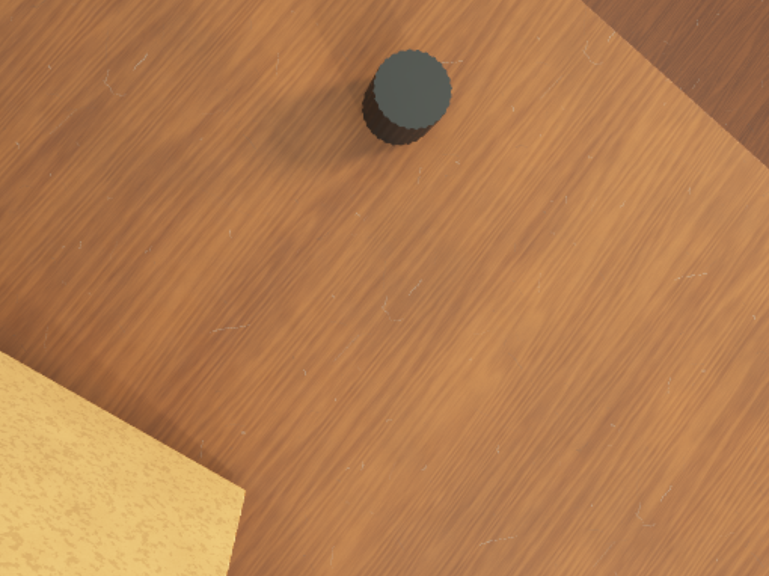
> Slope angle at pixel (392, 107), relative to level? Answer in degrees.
approx. 1 deg
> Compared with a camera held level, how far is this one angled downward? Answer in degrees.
approx. 78 deg
